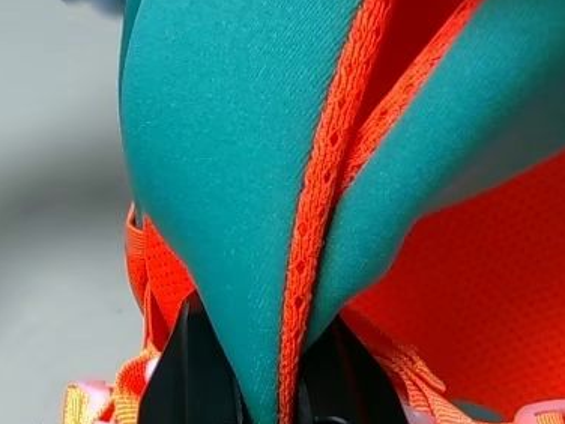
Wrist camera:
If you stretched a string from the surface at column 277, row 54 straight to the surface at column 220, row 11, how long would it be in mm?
10 mm
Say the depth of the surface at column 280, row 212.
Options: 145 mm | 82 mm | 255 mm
82 mm
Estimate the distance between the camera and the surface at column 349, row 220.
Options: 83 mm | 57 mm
83 mm
